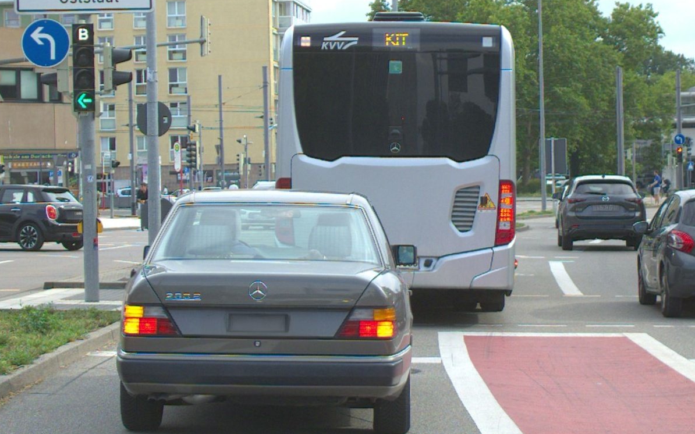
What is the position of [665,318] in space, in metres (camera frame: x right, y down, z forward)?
(3.55, 1.13, 22.39)

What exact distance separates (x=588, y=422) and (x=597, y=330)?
7964 mm

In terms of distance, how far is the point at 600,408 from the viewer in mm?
13542

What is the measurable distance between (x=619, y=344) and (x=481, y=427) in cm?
685

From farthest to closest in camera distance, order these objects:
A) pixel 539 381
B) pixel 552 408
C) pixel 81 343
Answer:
pixel 81 343, pixel 539 381, pixel 552 408

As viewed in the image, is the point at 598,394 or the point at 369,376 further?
the point at 598,394

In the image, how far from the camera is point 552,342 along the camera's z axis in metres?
19.0

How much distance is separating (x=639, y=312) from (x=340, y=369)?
535 inches

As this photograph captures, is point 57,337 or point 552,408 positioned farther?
point 57,337

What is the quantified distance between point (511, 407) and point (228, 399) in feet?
11.5

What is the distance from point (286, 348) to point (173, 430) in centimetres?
154

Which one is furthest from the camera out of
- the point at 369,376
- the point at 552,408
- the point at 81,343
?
the point at 81,343

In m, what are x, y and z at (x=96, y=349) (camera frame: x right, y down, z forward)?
(-2.11, 1.11, 16.67)

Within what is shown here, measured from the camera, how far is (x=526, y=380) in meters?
15.3

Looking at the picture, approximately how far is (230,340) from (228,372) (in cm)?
19

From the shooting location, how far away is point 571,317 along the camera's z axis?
74.1 ft

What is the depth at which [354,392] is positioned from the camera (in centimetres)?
1040

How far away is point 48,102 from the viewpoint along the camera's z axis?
251 feet

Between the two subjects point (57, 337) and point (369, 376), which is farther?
point (57, 337)

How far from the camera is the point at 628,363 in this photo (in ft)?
55.4

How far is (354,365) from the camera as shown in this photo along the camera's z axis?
34.3 feet

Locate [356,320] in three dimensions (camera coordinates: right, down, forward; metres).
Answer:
(0.05, 0.54, 10.48)

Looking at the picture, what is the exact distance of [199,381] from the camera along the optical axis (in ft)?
34.2
